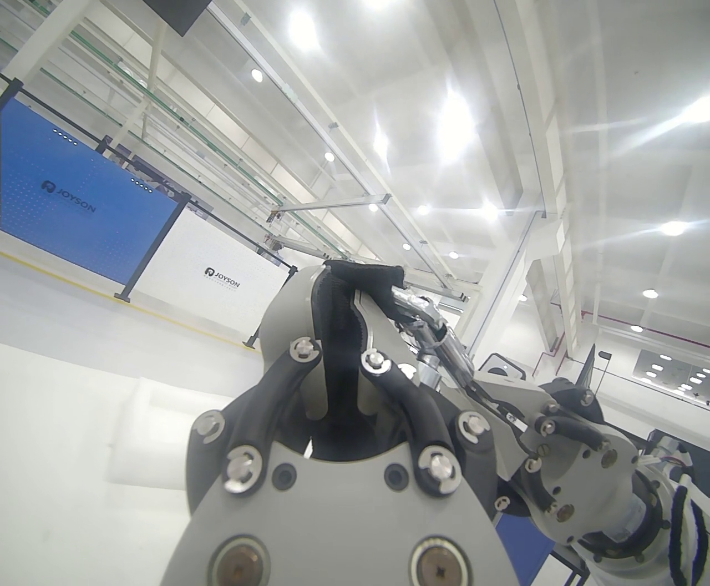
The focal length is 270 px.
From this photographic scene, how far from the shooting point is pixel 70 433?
284mm

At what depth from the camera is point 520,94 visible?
10.244ft

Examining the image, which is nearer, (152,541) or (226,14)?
(152,541)

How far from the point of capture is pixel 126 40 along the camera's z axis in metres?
4.228

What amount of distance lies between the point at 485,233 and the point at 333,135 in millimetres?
3431

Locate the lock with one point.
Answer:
(415, 311)

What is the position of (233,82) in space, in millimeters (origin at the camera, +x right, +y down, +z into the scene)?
(-1989, -3774, 4562)

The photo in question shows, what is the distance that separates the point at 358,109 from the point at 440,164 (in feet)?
5.237

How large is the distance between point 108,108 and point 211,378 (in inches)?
245.02

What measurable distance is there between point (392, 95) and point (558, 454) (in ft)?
15.454

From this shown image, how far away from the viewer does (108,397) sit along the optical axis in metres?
0.378

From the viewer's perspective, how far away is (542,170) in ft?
11.863

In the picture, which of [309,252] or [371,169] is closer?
[371,169]

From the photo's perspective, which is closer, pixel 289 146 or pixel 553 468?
pixel 553 468

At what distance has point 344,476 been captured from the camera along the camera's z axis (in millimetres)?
63

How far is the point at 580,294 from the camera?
5803mm

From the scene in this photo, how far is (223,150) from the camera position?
631.9cm

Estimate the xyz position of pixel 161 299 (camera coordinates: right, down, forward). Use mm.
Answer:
(-1909, 64, 2704)
